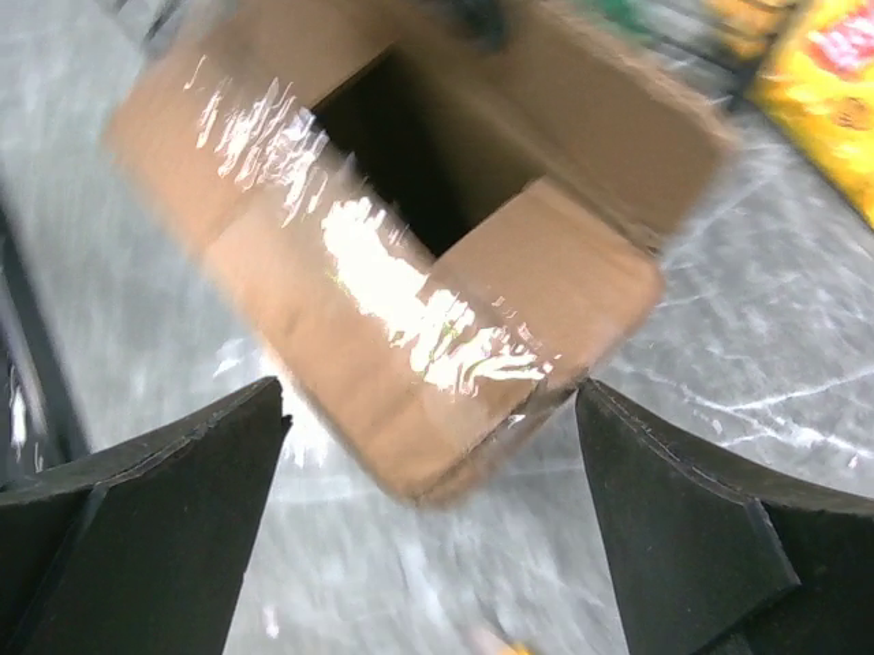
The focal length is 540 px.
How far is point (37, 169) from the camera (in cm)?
43.2
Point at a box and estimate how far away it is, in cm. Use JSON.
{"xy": [439, 279], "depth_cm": 15.0}
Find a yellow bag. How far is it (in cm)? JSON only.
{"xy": [814, 88], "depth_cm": 36.3}
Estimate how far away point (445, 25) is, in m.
0.135
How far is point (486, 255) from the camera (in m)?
0.152
